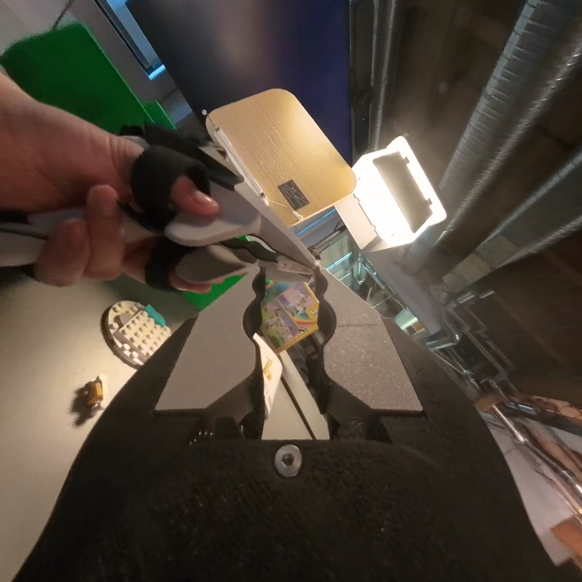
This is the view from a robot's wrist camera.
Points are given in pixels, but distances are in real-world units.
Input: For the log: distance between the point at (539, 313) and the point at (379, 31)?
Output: 3.80 m.
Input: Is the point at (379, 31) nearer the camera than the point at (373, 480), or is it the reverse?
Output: The point at (373, 480).
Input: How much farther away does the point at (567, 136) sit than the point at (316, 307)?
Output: 1.49 m.
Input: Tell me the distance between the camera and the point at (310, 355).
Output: 3.11 m.
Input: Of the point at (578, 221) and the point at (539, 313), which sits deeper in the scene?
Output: The point at (539, 313).
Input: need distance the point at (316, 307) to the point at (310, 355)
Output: 2.70 m.
